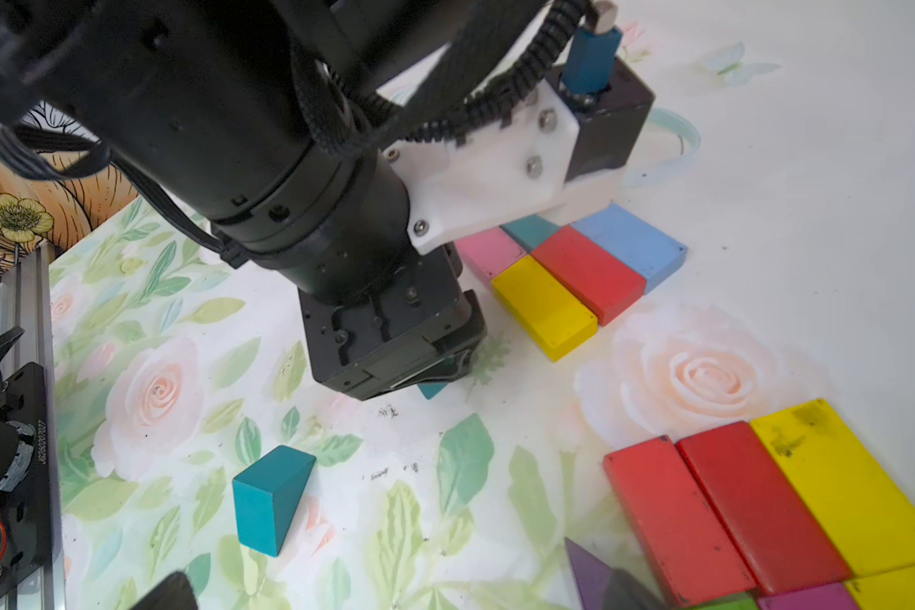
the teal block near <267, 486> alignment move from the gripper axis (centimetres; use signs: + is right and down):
(-7.2, 7.9)
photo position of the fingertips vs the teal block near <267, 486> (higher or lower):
lower
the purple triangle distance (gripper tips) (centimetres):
10.6
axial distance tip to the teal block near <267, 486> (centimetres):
11.2
